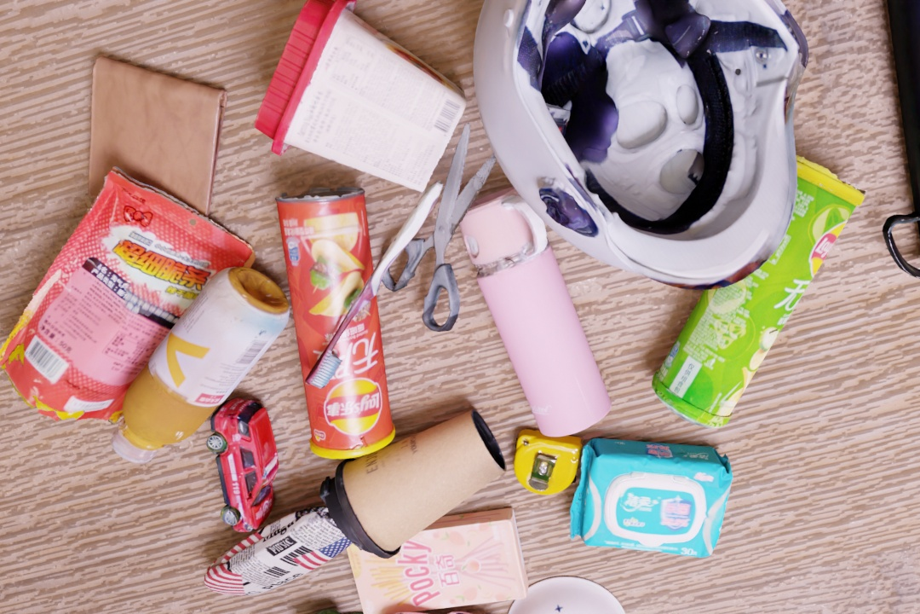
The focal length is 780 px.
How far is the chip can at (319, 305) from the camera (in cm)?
64.0
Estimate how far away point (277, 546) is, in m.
0.681
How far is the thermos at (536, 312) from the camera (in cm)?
62.4
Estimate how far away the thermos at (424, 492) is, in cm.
67.1
